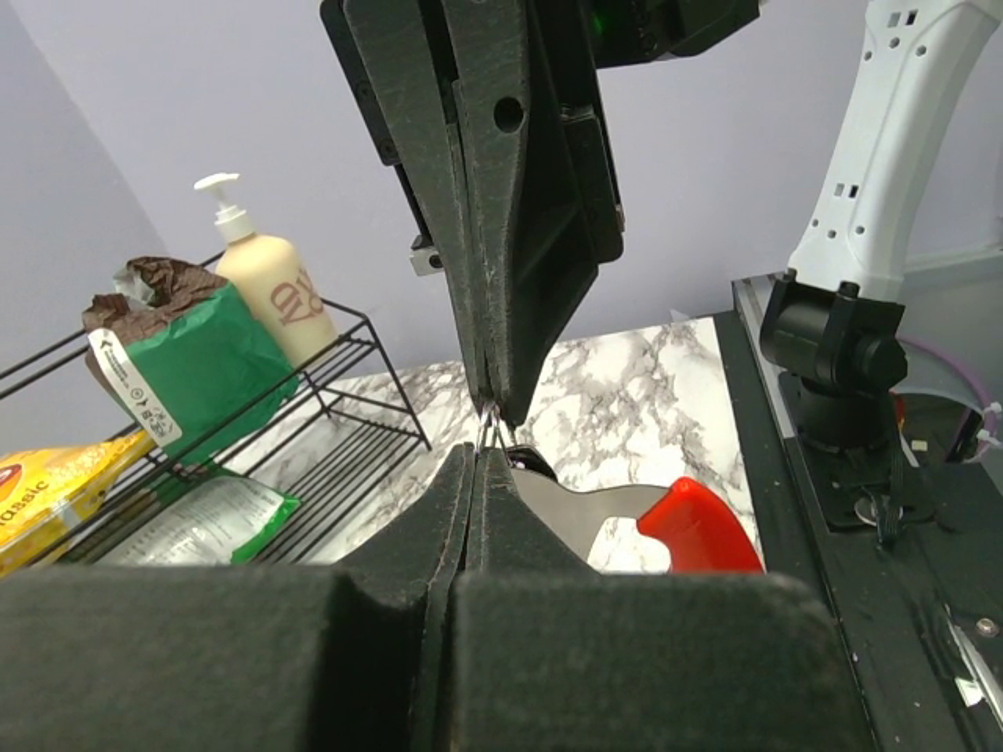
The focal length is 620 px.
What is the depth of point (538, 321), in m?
0.175
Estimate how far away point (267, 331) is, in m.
0.554
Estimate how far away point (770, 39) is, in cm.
61.2
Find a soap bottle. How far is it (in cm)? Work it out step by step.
Location: (262, 265)
Endpoints: (235, 284), (288, 243)
Apparent size = √((288 − 235)² + (284 − 243)²) = 67 px
Actual size ≈ 6.3 cm
Depth = focal length × actual size / apparent size = 620 × 6.3 / 67 = 58.3 cm
